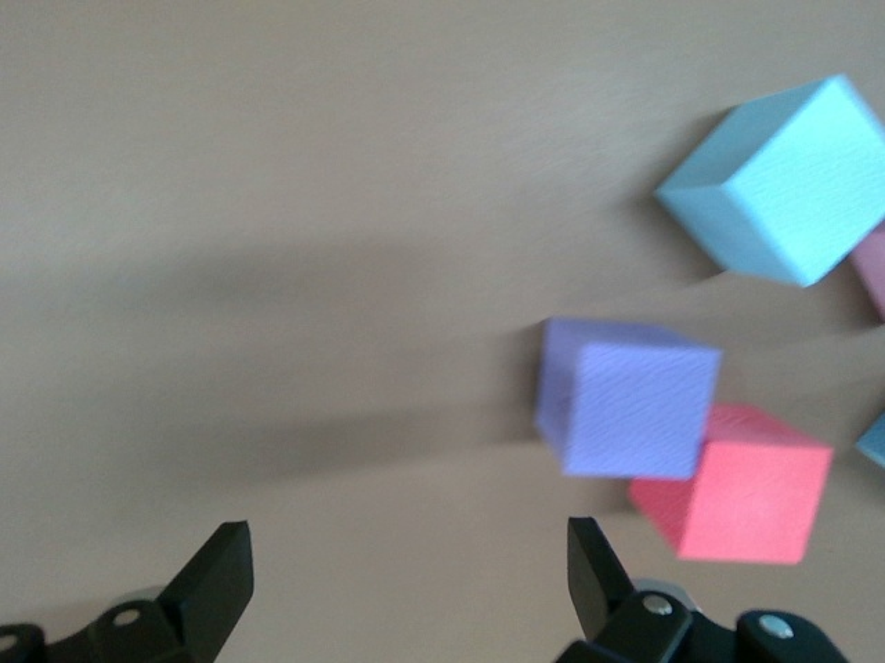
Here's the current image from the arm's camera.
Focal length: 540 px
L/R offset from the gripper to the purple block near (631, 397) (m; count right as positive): +0.09
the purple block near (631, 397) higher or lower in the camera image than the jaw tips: higher
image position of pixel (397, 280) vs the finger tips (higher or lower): higher
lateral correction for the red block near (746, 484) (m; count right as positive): +0.15
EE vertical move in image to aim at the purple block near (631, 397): up
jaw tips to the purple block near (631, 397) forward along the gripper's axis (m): 0.07
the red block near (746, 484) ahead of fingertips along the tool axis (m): 0.08
